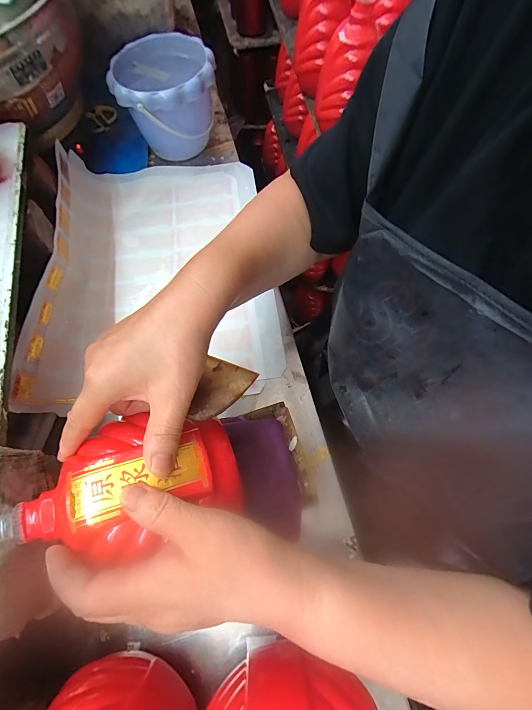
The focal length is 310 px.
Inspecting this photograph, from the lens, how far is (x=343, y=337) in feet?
0.95

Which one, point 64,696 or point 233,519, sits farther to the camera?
point 64,696

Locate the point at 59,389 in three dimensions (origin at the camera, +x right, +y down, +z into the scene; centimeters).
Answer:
(-25.7, 4.4, 37.0)

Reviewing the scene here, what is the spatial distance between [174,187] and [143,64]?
20.6 cm

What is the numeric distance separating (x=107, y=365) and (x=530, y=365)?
0.25 meters

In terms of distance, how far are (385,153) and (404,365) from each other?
146 mm

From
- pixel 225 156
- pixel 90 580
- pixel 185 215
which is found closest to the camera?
pixel 90 580

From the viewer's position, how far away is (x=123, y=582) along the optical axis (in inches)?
6.61

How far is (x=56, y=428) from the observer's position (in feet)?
1.19

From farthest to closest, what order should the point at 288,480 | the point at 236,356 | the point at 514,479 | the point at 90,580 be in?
the point at 236,356 → the point at 288,480 → the point at 514,479 → the point at 90,580

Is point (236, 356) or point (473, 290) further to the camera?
point (236, 356)

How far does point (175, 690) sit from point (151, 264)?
0.50m

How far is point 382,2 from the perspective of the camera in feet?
1.68

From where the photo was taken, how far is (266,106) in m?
1.17

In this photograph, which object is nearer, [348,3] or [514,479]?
[514,479]

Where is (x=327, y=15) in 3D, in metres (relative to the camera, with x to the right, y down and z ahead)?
(0.092, -0.518, 0.515)

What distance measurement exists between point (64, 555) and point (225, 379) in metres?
0.15

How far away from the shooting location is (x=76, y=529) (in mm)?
187

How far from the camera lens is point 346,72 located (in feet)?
1.52

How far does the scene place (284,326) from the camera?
0.42 m

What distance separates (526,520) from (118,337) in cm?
28.9

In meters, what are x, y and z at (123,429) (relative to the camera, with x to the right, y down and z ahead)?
(-0.112, 0.059, 0.234)

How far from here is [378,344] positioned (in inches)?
10.21
